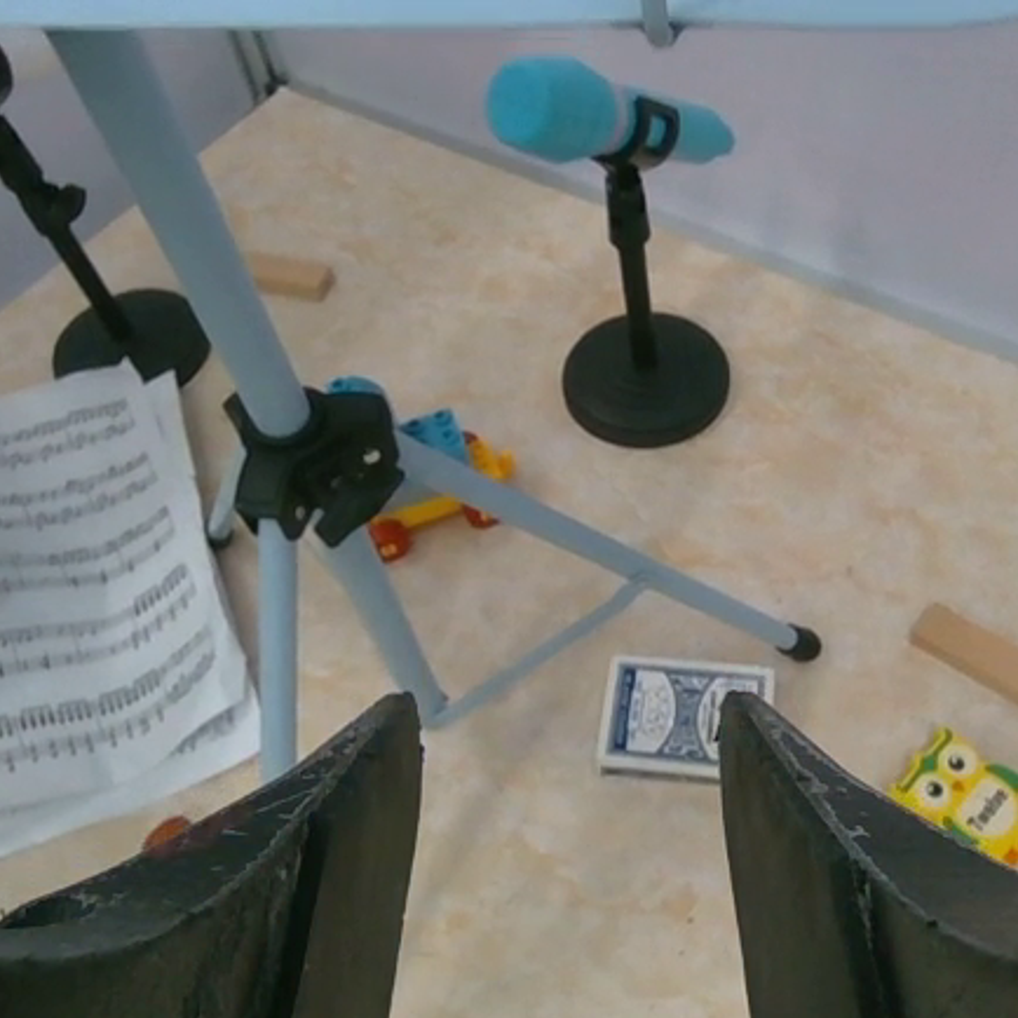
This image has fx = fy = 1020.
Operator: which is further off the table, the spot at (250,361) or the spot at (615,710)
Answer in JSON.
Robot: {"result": "spot at (250,361)"}
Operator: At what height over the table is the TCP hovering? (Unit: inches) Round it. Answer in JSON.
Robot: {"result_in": 15}
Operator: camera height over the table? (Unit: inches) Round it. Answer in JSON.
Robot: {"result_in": 21}
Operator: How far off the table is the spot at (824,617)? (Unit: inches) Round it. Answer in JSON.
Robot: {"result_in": 0}
